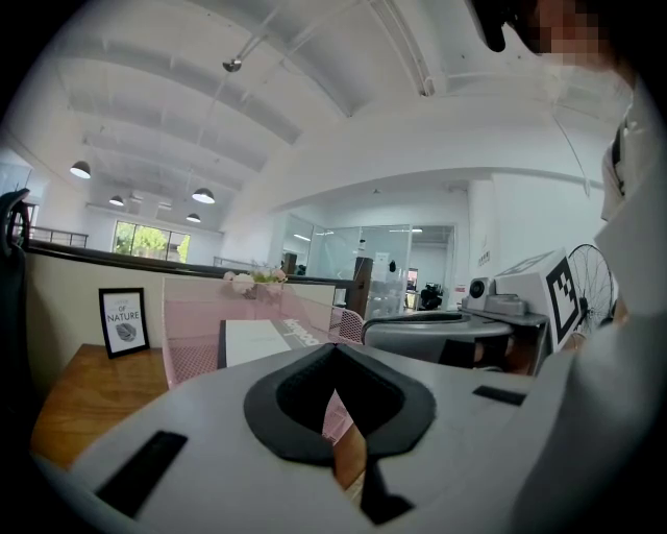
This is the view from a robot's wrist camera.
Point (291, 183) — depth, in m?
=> 2.60
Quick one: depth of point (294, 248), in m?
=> 4.09
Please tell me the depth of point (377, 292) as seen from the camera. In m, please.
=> 3.56
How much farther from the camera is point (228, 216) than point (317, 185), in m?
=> 2.47
